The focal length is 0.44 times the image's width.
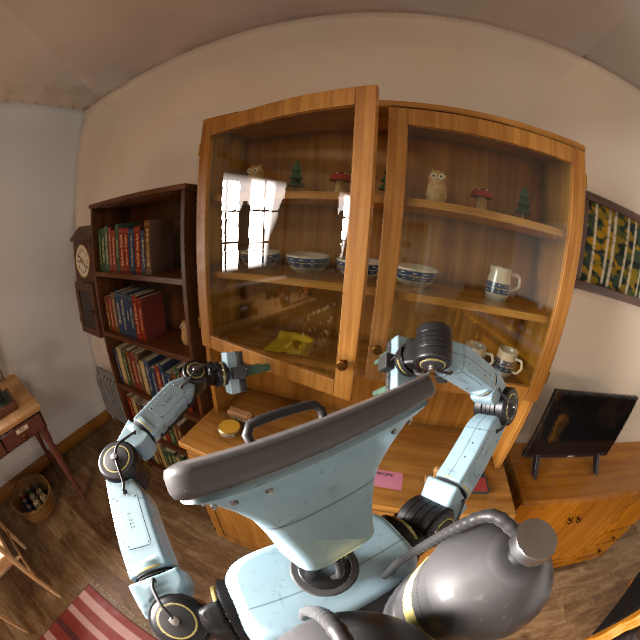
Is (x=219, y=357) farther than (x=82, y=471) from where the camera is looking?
No

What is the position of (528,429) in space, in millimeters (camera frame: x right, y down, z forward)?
(961, 505, 971)

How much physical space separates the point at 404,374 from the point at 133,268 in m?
1.142

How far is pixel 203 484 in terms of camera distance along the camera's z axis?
14.5 centimetres

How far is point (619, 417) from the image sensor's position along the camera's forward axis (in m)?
0.638

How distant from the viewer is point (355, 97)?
47.8cm

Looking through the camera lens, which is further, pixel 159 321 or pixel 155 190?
pixel 159 321

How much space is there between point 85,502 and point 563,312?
2.580m

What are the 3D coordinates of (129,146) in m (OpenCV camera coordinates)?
(-1.063, -0.968, 1.094)

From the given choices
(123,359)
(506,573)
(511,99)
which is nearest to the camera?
(506,573)

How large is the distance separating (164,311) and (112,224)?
0.558 m

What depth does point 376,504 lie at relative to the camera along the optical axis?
70.5cm

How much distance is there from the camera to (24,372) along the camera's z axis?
3.652ft

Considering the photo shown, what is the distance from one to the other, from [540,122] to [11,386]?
292.8 cm

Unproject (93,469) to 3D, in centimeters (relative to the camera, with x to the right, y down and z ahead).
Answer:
(-165.3, 109.1, 135.9)

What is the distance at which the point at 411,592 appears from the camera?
17.5 cm

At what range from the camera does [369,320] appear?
1009 mm

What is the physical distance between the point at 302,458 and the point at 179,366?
113.3 cm

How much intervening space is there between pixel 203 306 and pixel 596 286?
147.5cm

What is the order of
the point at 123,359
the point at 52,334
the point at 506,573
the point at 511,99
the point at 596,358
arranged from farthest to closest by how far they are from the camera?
the point at 52,334
the point at 123,359
the point at 596,358
the point at 511,99
the point at 506,573

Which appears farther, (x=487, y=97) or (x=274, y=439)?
(x=487, y=97)

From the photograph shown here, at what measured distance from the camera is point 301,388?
3.896ft

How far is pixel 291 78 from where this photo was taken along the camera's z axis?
2.659 feet
